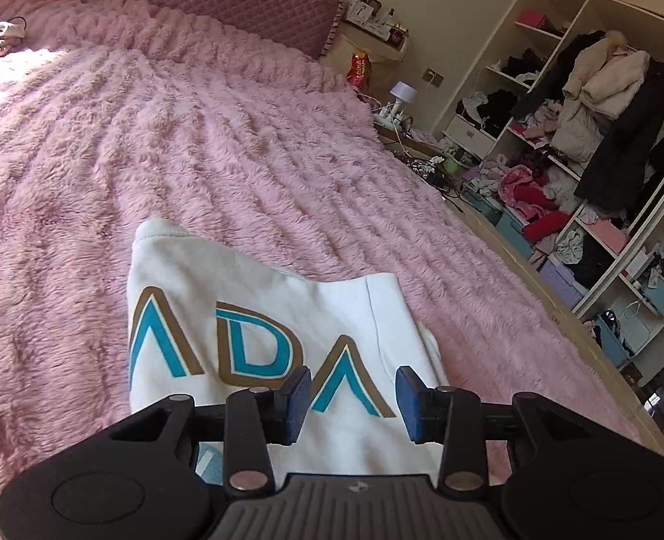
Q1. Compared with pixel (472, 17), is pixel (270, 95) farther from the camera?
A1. no

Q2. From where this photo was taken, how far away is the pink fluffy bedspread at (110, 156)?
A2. 42.1 centimeters

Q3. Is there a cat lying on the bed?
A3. No, there's no cat.

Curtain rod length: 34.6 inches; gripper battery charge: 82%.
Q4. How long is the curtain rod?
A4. 34.6 inches

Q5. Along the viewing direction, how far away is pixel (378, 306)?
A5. 35.0 centimeters

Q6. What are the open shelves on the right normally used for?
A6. They are normally used for storing clothes and other belongings.

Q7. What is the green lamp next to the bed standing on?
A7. The lamp is white, not green; it's on a bedside table.

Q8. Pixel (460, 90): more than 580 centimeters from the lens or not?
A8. no

